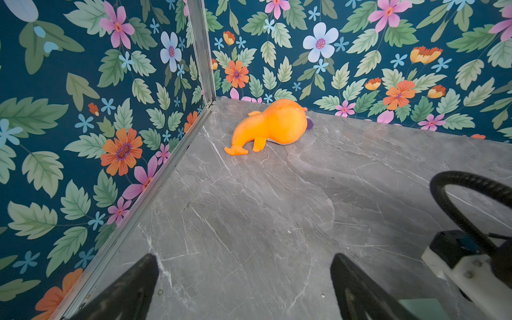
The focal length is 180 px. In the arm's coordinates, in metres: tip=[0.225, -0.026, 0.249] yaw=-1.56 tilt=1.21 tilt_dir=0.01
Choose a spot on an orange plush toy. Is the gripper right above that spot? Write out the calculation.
Orange plush toy: pixel (280, 124)
Going straight down, the gripper lands at: (247, 311)
Offset right in the picture ~ 0.080 m
Offset up in the picture ~ 0.332 m
Picture right, in the arm's axes = (cos(yaw), sin(yaw)) = (cos(-1.56), sin(-1.56)) = (0.011, -1.000)
Picture up, in the arm's axes = (-sin(yaw), cos(yaw)) = (1.000, 0.011)
Move = offset right * picture right + offset up * picture up = 0.080 * (0.011, -1.000) + 0.332 * (1.000, 0.011) = (0.333, -0.076) m
Goal = tip + move = (0.225, -0.026) + (0.333, -0.076) = (0.558, -0.102) m
Length of the move = sqrt(0.333**2 + (-0.076)**2) = 0.342 m
Lined up (within 0.02 m)? 0.342 >= 0.02, so no
